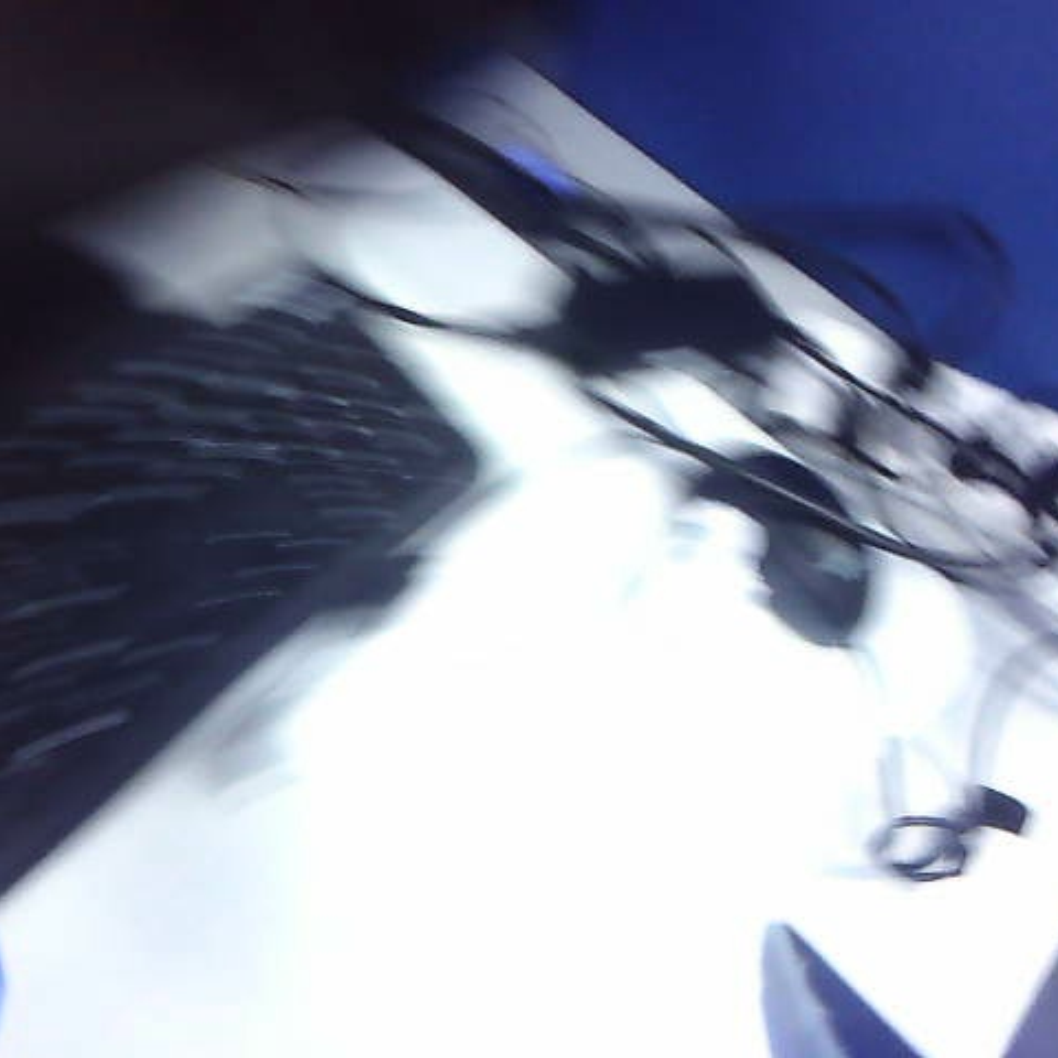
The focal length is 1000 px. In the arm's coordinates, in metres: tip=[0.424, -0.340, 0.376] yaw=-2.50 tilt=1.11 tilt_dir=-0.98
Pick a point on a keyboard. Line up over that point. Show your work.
Keyboard: at (36, 574)
Where the gripper would land: below the picture
Offset right in the picture ≈ -0.122 m
Offset up in the picture ≈ 0.164 m
Picture right, in the arm's axes = (cos(yaw), sin(yaw)) = (cos(-2.50), sin(-2.50)) = (-0.801, -0.598)
Picture up, in the arm's axes = (-sin(yaw), cos(yaw)) = (0.598, -0.801)
Move = offset right · picture right + offset up · picture up = -0.122 · (-0.801, -0.598) + 0.164 · (0.598, -0.801) = (0.196, -0.058) m
Target = tip + move = (0.424, -0.340) + (0.196, -0.058) = (0.620, -0.398) m
Distance to move = √(0.196² + (-0.058)²) = 0.204 m
Already lined up (within 0.02 m)? 0.204 ≥ 0.02, so no
